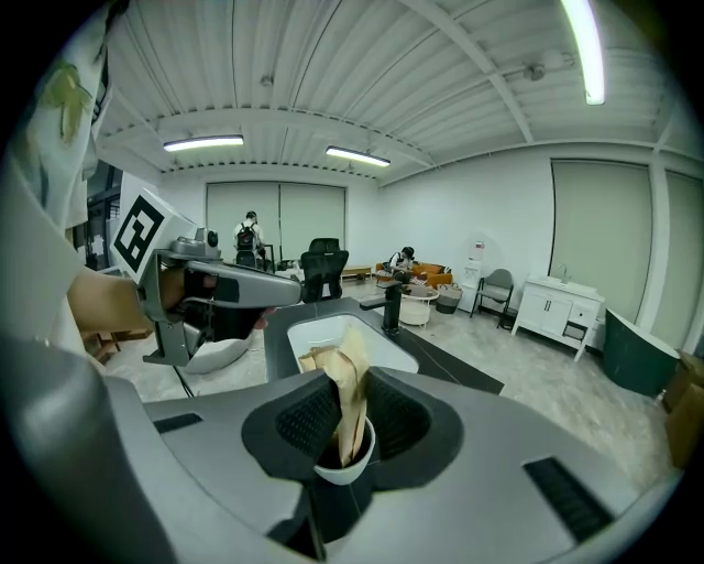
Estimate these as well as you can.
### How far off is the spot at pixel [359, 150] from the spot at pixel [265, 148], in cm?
About 200.2 centimeters, straight-line.

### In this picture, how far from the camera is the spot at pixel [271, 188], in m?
Roughly 3.815 meters from the viewpoint.

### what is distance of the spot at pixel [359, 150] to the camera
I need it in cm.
About 307.2 centimeters.

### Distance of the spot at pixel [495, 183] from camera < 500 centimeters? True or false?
True

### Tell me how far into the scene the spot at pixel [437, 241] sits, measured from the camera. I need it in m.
The depth is 3.508 meters.

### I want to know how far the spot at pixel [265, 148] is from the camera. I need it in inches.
About 105.2 inches.

